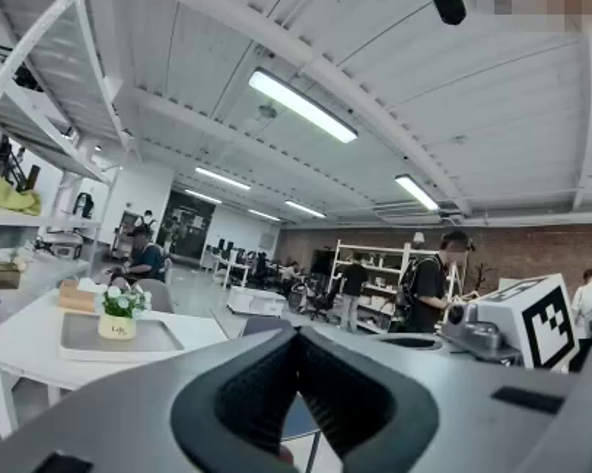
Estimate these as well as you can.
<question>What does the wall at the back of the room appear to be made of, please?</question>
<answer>Brick.</answer>
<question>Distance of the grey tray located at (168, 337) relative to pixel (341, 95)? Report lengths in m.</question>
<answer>2.22</answer>
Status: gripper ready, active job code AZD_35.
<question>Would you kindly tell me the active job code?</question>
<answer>The active job code is AZD_35.</answer>
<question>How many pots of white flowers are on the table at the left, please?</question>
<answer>Just one.</answer>
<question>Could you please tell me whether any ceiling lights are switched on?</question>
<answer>Yes, they are.</answer>
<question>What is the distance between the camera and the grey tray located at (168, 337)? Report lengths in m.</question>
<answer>0.72</answer>
